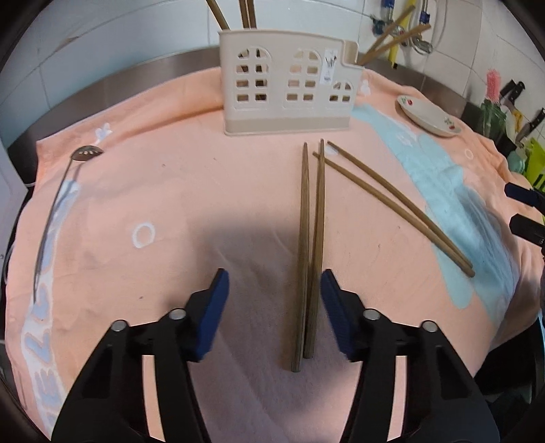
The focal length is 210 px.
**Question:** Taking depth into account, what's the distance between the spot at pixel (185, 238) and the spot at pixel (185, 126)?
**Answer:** 201 mm

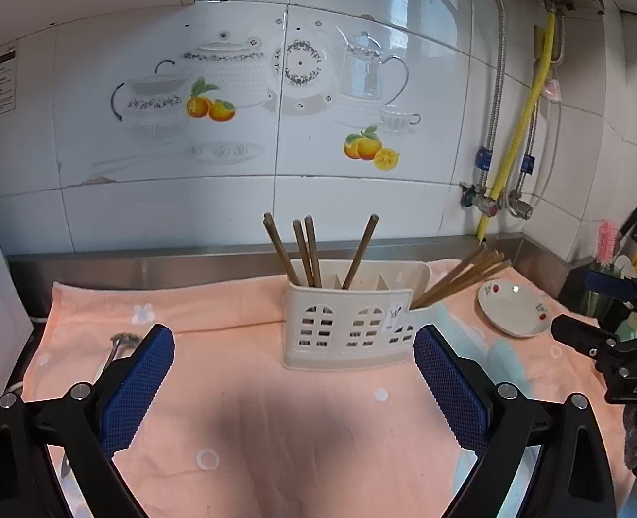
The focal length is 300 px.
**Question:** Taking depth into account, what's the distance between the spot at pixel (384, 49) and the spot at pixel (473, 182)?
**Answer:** 312 mm

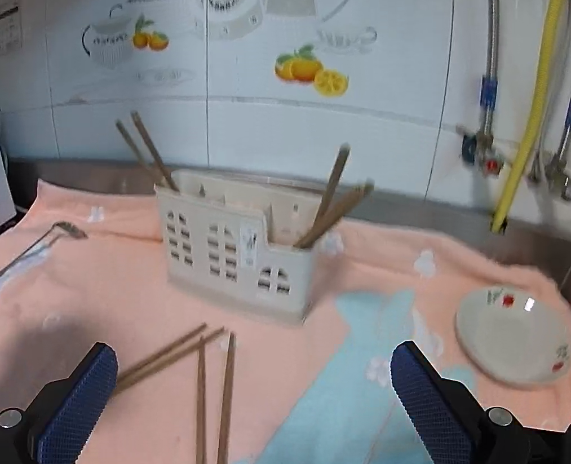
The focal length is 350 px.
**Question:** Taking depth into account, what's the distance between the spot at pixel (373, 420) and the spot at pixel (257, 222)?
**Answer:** 228 mm

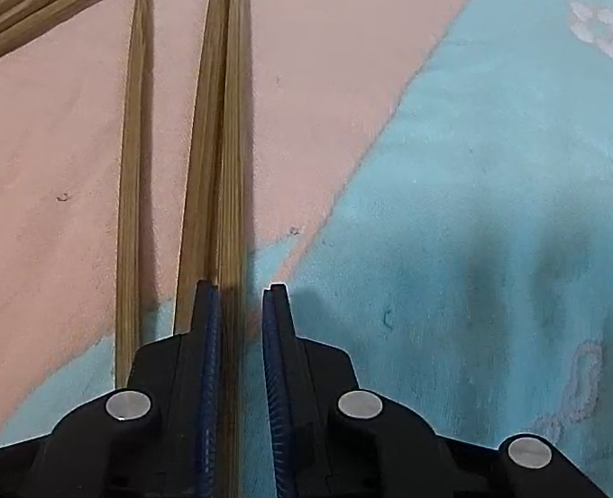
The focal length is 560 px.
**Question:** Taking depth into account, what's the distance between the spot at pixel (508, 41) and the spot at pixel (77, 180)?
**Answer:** 164 mm

